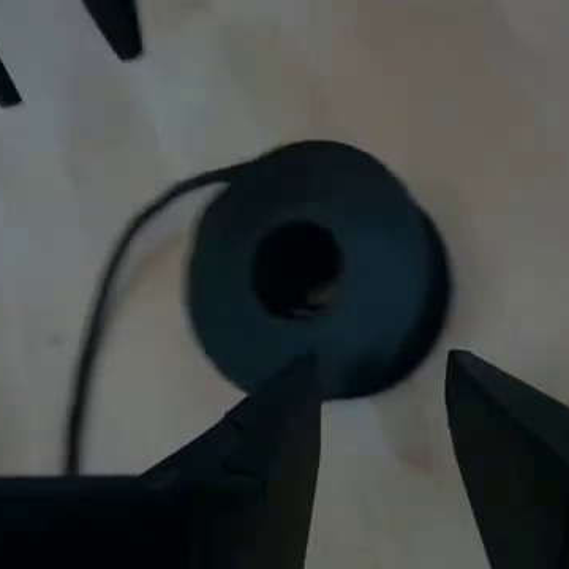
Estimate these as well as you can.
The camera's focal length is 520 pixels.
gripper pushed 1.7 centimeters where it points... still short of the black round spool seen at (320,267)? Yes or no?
yes
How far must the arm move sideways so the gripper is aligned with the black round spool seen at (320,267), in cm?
It comes to 1.5 centimeters to the left.
